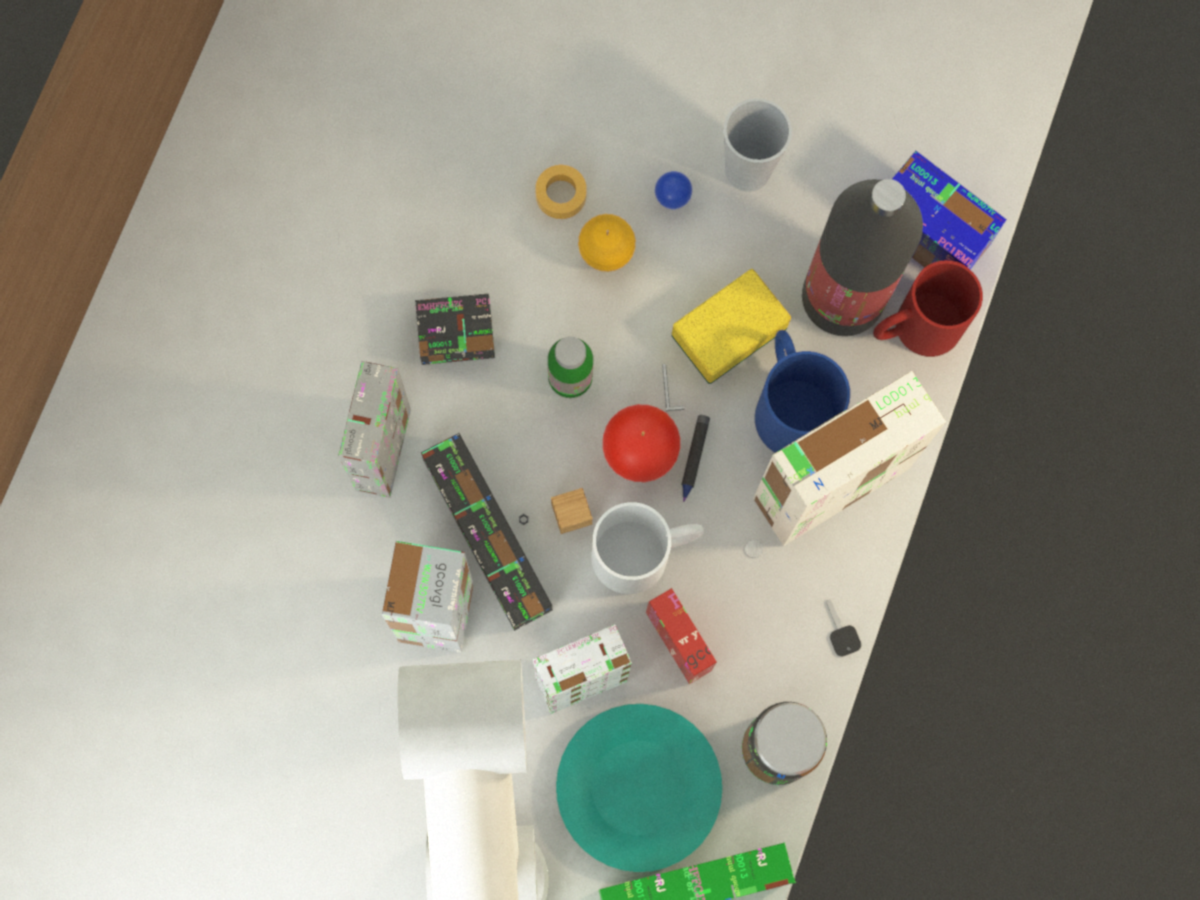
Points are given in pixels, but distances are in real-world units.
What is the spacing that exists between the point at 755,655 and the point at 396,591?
400mm

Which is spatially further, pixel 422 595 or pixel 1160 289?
pixel 1160 289

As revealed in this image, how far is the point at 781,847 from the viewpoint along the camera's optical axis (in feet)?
6.378

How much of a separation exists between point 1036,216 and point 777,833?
144.7 cm

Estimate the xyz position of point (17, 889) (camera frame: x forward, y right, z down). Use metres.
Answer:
(2.011, -0.569, 0.429)

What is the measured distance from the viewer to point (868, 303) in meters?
2.035

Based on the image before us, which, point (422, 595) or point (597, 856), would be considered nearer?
point (422, 595)

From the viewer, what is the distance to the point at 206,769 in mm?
2040

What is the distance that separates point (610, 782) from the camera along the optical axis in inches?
80.30

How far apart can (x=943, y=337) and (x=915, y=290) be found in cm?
7.5

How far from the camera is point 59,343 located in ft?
6.870

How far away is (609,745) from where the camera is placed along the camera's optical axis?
2.045 meters

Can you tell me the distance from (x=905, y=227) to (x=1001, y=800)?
1.330 metres

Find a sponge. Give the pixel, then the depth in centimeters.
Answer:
[730, 326], 210.8 centimeters

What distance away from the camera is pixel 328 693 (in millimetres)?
2058

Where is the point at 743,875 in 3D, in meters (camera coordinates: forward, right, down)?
(1.938, 0.135, 0.400)

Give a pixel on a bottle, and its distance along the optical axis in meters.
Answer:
(861, 256), 1.914 meters

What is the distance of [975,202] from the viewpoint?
2.098 metres

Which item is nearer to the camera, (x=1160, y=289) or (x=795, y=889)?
(x=795, y=889)
